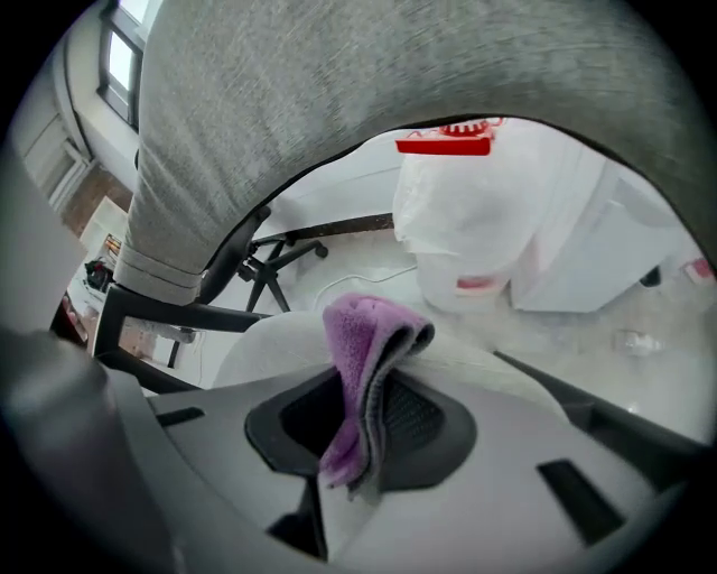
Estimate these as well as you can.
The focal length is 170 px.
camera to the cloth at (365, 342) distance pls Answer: ~0.085 meters
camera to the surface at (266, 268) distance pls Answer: ~0.866 meters
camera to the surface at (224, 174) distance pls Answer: ~0.118 meters
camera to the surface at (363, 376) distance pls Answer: ~0.082 meters
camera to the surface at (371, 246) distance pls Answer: ~0.839 meters
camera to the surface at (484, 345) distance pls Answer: ~0.448 meters
